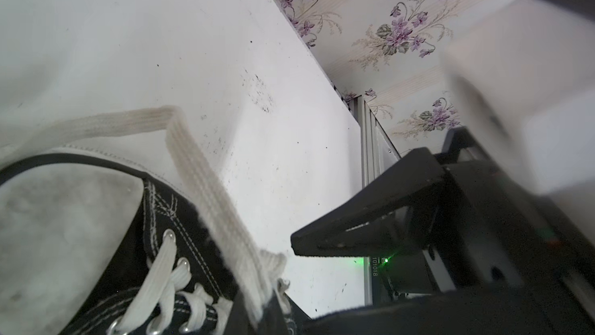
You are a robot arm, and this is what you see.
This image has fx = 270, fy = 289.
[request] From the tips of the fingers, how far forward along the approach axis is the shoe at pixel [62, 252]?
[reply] 0.7 cm
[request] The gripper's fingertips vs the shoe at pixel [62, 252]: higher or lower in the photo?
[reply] Lower
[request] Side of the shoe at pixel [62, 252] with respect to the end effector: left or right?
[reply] Left
